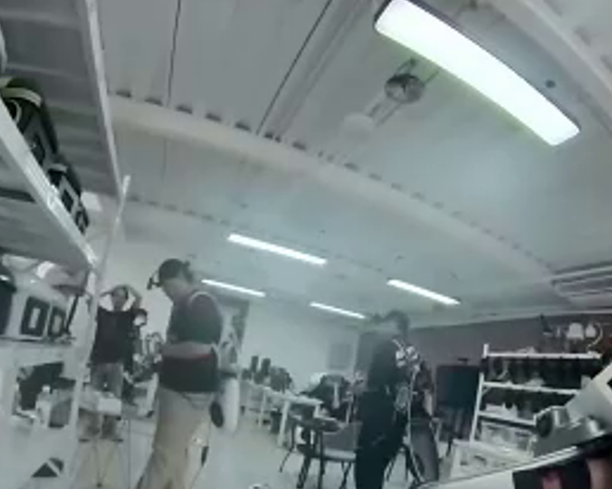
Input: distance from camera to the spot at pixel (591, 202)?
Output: Approximately 272 cm
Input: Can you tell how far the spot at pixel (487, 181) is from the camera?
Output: Approximately 291 cm
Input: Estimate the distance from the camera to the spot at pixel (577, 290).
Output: Approximately 383 cm
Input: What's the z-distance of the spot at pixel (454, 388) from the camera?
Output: Approximately 472 cm
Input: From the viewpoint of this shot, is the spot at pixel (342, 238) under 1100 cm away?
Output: Yes
